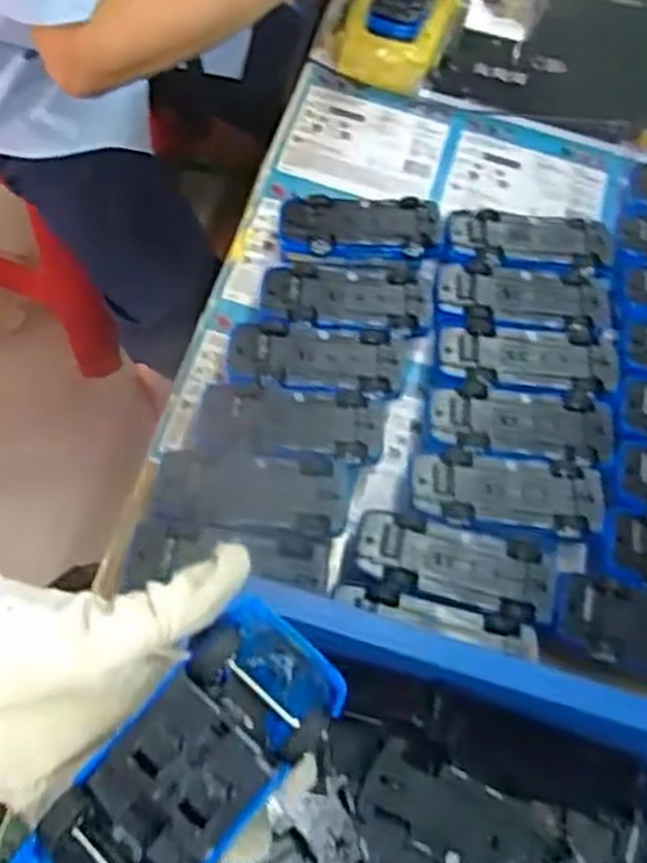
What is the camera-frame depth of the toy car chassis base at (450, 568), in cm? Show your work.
Edges: (352, 546), (552, 590)
True size across the view ~ 13.2 cm
Size in pixels = sqrt((552 - 352)**2 + (590 - 546)**2) = 205 px
Focal length ~ 880 px
Distance = focal length * true size / size in pixels = 880 * 13.2 / 205 = 56.7 cm
